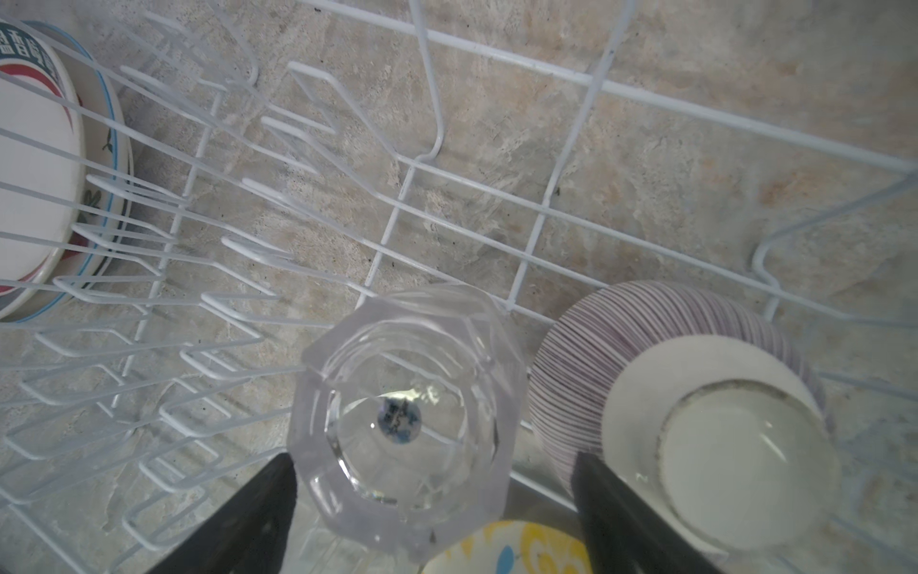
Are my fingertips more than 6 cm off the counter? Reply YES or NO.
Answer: YES
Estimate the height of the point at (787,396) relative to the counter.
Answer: 8.5 cm
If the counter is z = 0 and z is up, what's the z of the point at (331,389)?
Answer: 11.3 cm
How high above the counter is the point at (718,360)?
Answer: 7.8 cm
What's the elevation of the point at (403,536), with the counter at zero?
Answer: 11.5 cm
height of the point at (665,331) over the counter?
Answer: 6.8 cm
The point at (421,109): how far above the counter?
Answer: 0.0 cm
